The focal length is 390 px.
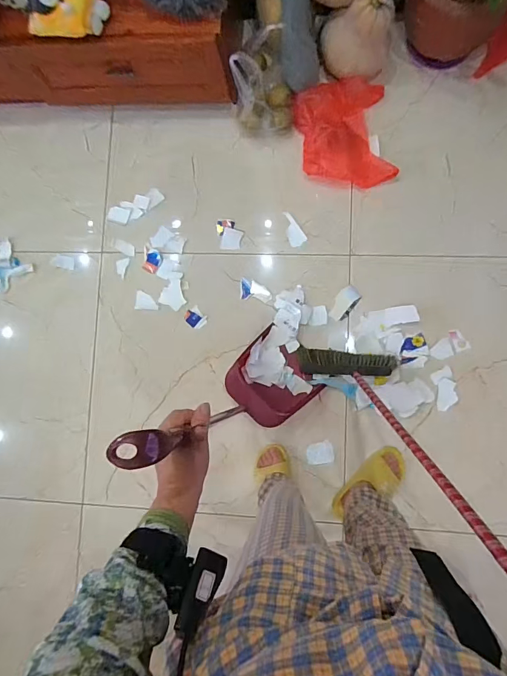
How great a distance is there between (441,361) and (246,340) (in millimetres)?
577

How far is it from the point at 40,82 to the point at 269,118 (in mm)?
717

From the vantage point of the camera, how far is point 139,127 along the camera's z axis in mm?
1292

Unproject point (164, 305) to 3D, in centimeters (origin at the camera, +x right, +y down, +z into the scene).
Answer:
(-27.8, -10.0, 123.4)

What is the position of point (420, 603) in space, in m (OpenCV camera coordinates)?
(0.160, 0.253, 0.362)

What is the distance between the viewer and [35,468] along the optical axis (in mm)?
1251

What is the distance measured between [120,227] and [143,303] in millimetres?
269

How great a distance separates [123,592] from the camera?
319 mm

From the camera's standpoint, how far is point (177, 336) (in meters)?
1.226

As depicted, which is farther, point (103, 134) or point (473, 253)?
point (103, 134)

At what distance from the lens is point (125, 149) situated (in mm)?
1302

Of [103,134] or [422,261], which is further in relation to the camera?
[103,134]

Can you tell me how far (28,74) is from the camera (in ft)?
3.989

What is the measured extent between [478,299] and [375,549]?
78.5cm

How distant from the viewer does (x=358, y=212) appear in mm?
1170

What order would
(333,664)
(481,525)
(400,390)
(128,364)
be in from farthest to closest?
(128,364)
(400,390)
(481,525)
(333,664)

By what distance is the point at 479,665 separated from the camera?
9.05 inches

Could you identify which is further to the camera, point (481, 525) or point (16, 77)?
point (16, 77)

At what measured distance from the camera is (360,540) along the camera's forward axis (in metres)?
0.675

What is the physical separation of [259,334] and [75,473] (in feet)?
2.334

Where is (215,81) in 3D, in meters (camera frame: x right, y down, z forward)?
(-0.108, -0.745, 1.143)

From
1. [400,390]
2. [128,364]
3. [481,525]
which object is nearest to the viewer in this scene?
[481,525]

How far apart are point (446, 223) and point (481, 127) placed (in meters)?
0.306
